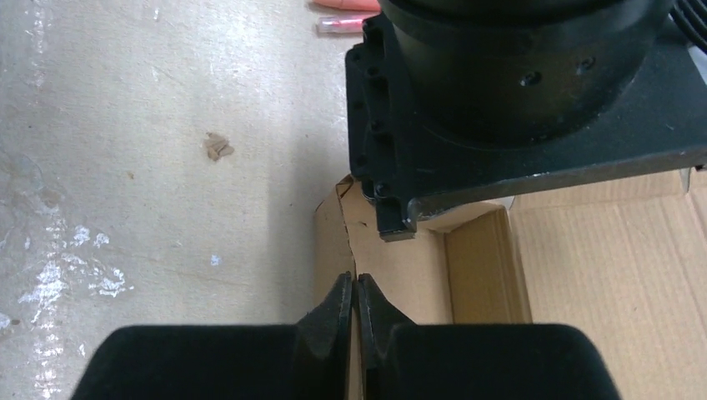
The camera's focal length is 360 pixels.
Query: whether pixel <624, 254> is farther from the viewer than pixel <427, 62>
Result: yes
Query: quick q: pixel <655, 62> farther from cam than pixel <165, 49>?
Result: no
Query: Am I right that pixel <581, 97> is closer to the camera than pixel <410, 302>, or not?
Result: yes
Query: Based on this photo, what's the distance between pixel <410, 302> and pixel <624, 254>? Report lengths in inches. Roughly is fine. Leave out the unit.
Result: 5
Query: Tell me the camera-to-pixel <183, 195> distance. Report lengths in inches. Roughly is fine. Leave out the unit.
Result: 7
